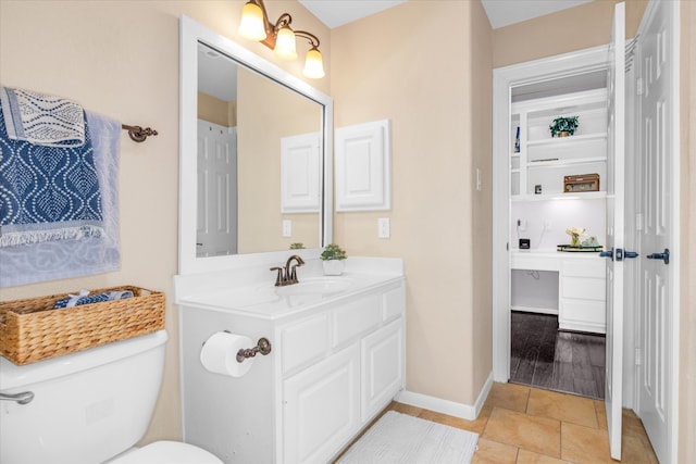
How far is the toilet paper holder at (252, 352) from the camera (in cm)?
127.6
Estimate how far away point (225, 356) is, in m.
1.269
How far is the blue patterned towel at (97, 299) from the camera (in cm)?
112.5
